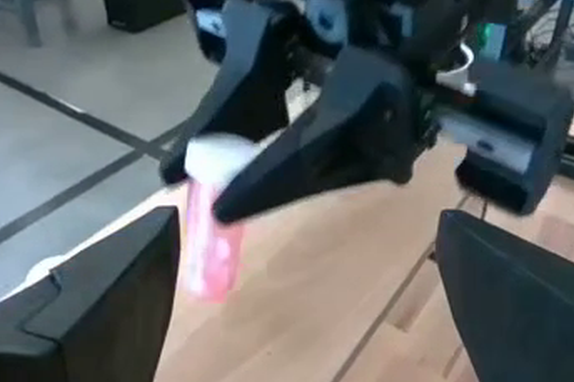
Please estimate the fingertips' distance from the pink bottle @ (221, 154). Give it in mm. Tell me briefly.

The gap is 91 millimetres.

